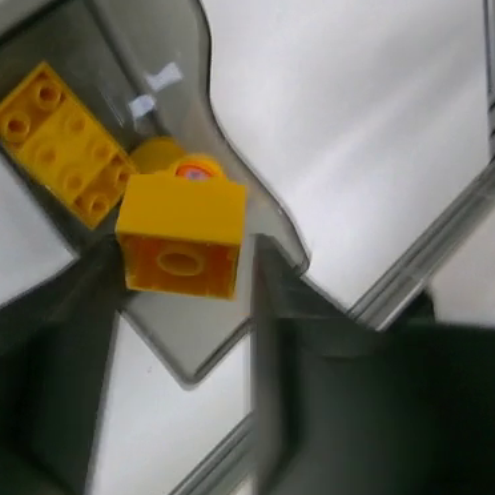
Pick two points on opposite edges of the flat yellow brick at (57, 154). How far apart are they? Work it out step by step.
Actual size ≈ 3.3 cm
Opposite edges: (32, 177), (96, 119)
Size in pixels = sqrt((96 - 32)^2 + (177 - 119)^2) = 86 px
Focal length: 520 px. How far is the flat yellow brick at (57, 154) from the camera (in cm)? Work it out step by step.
Distance from the camera = focal length * actual size / size in pixels = 520 * 3.3 / 86 = 20.0 cm
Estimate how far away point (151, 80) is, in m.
0.240
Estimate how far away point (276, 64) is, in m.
0.282
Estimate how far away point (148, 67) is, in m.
0.238
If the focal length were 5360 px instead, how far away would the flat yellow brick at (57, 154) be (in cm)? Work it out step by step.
Distance from the camera = focal length * actual size / size in pixels = 5360 * 3.3 / 86 = 205.7 cm
